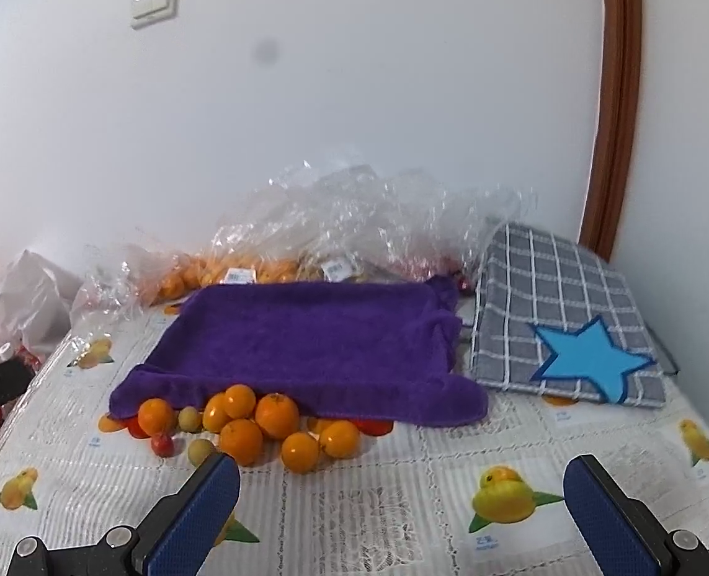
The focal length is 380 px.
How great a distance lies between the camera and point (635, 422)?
0.996ft

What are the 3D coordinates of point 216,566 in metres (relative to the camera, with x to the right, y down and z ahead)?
(-0.110, 0.197, 0.213)

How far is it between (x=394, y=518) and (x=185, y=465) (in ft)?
0.639

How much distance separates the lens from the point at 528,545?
8.32 inches

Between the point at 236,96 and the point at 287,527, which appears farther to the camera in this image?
the point at 236,96

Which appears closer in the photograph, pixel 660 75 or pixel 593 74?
pixel 660 75

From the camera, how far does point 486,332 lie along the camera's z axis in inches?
17.19

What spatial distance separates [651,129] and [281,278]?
673 millimetres

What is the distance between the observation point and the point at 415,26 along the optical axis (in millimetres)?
516

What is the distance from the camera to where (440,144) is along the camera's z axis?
611 mm

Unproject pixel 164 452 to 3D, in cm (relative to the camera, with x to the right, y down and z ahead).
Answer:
(-18.4, 14.5, 30.5)

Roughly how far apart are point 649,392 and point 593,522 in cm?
35.9

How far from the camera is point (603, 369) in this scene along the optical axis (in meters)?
0.356

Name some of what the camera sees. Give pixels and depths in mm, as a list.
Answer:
- purple towel [308, 340]: 464 mm
- table [383, 544]: 230 mm
- blue star [589, 358]: 374 mm

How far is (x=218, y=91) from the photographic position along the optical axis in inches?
21.91

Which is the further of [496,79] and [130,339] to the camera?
[496,79]

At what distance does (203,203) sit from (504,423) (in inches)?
23.32

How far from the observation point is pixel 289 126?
1.944 feet
